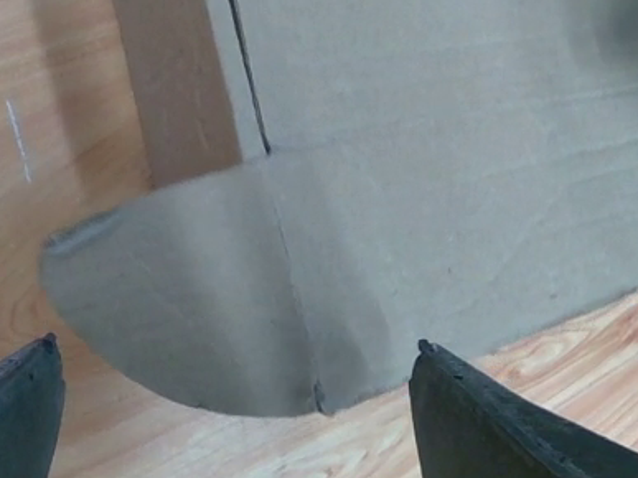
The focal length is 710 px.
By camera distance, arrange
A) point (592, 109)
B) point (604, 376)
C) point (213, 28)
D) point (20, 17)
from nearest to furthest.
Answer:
point (213, 28) → point (20, 17) → point (592, 109) → point (604, 376)

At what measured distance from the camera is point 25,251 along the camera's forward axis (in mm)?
185

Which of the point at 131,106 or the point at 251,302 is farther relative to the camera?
the point at 131,106

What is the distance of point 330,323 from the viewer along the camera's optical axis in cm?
16.1

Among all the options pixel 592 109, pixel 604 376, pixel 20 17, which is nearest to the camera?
pixel 20 17

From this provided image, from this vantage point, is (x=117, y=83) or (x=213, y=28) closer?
(x=213, y=28)

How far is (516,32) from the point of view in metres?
0.198

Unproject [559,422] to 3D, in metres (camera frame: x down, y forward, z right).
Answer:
(0.026, 0.104, 0.034)

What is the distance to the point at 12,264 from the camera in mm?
183

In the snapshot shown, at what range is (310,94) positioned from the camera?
162 mm

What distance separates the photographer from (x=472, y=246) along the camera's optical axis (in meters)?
0.184

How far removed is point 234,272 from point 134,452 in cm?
8.0

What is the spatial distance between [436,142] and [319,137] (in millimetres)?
34

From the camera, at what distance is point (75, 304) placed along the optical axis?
0.144m

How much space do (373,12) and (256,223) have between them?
0.196 feet

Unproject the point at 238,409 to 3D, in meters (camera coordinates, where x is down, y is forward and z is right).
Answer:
(0.037, 0.151, -0.018)

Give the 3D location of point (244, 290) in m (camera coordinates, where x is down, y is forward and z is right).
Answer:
(0.011, 0.152, -0.016)

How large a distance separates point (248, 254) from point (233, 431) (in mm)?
85

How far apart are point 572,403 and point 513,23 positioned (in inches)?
6.46

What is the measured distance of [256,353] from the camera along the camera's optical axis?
152 mm

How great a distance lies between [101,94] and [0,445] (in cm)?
12.0

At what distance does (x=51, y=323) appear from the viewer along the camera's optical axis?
18.8 cm
